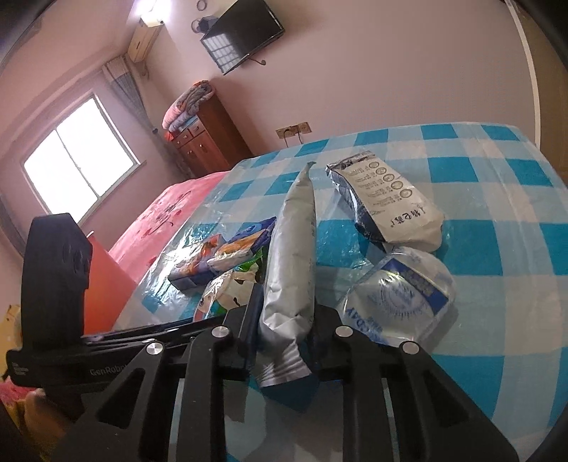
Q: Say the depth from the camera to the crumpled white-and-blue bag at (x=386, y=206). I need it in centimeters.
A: I'd estimate 16.0 cm.
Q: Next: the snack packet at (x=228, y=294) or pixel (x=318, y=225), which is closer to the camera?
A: Looks like the snack packet at (x=228, y=294).
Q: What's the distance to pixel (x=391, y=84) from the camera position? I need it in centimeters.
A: Close to 93.2 cm.
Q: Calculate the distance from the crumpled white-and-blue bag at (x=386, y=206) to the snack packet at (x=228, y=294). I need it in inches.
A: Approximately 5.4 in.
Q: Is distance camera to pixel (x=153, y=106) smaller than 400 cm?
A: yes
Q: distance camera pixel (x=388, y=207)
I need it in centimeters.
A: Close to 15.9 cm.
